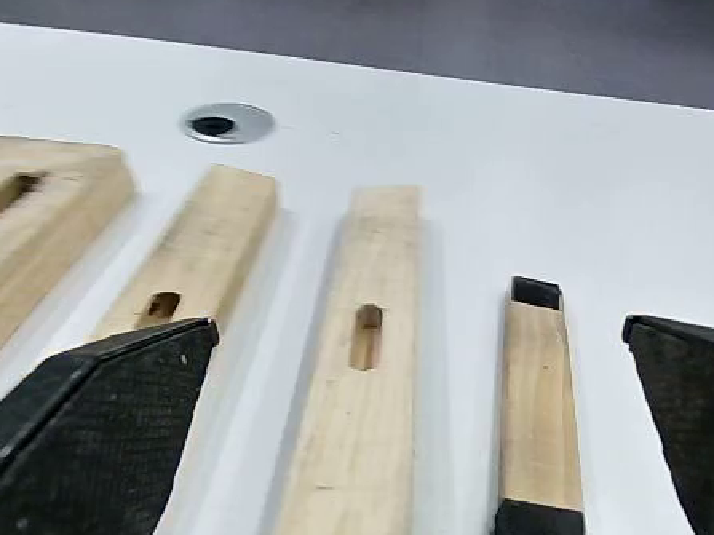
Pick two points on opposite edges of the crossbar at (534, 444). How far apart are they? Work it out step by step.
Real size ≈ 2.6 cm
Edge pixels: (500, 444), (577, 444)
Size in the image = 577 − 500 = 77 px
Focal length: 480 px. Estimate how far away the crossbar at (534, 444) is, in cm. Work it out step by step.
Depth = focal length × real size / size in the image = 480 × 2.6 / 77 = 16.2 cm
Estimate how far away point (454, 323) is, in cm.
21.5
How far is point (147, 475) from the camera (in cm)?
7.3
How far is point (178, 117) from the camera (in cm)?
31.8
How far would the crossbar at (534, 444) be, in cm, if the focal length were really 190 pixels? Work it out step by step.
Depth = focal length × real size / size in the image = 190 × 2.6 / 77 = 6.4 cm
